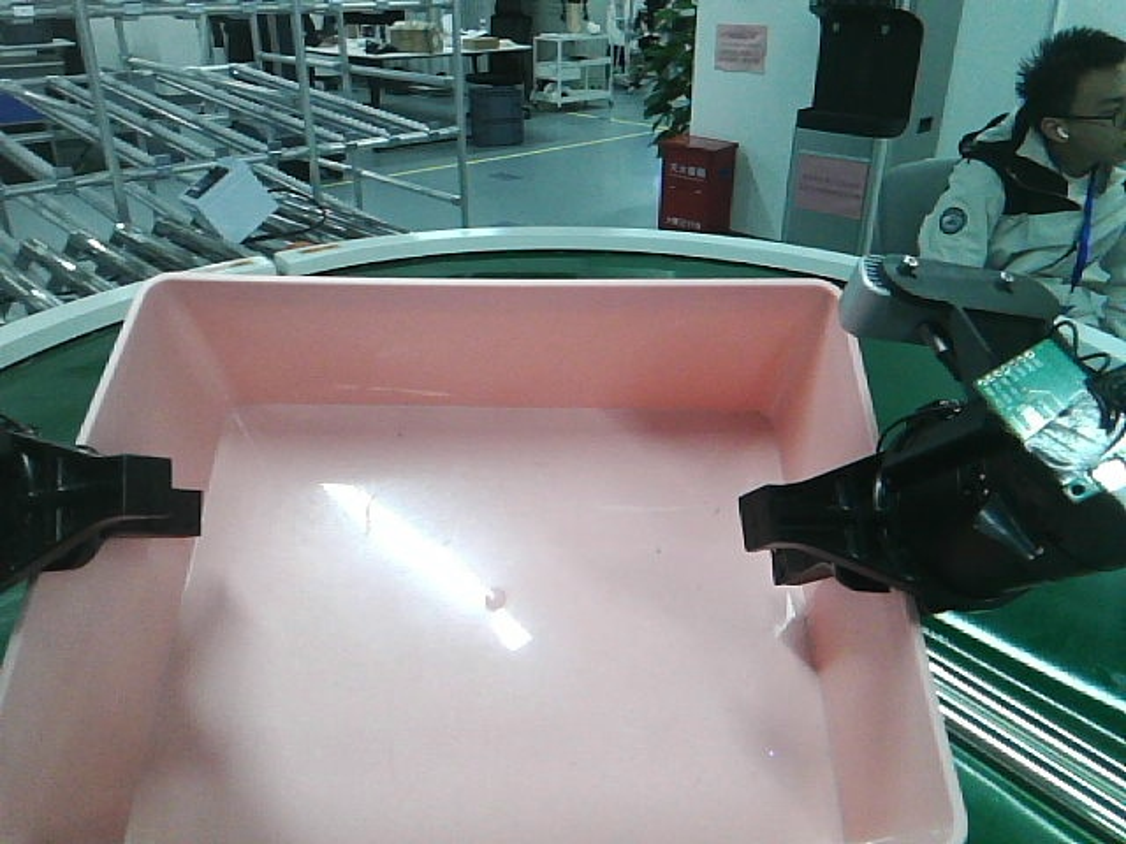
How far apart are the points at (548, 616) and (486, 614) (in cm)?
2.9
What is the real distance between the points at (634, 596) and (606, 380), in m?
0.114
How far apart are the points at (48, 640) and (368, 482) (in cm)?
16.5
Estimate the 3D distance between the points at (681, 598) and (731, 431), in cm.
10.1
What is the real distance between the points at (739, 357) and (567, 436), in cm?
10.1
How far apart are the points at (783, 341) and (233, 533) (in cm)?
29.2
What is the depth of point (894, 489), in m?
0.315
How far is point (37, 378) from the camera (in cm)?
126.2
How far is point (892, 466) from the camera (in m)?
0.314
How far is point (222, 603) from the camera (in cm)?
41.5
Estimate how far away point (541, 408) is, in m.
0.475
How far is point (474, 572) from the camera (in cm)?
42.4
